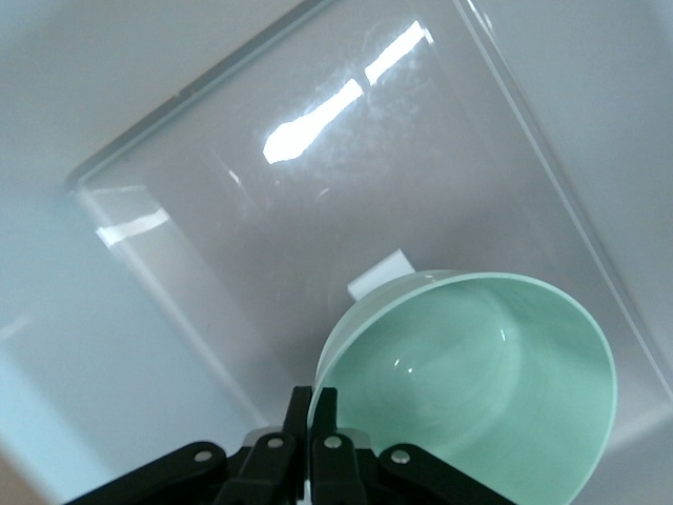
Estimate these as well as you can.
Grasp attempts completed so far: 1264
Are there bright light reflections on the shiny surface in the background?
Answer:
Yes, there are.
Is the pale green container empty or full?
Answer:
The pale green container appears to be empty.
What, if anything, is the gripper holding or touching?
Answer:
The rim of a pale green container
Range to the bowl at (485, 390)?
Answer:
20.2 centimeters
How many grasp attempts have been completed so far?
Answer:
1264 grasp attempts
